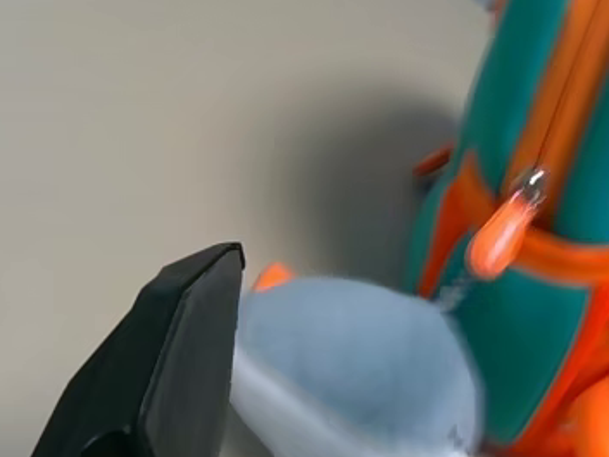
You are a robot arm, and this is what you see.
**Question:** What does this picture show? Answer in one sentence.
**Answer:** A blurry close-up shows a dark gripper finger beside a soft grey-white object and a teal bag with orange trim and a zipper, against a plain pale surface.

**Question:** depth from camera for pixel (x=511, y=292)
Tell me briefly.
**Answer:** Roughly 22.5 cm.

**Question:** Checking: how far is pixel (x=508, y=176) from my camera right now? Tell me briefly.
**Answer:** 22.3 cm, roughly.

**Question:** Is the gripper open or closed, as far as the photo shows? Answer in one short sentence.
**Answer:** Only one dark finger is clearly visible, so it can't be told for sure.

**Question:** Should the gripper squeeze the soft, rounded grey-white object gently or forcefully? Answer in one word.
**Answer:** Gently

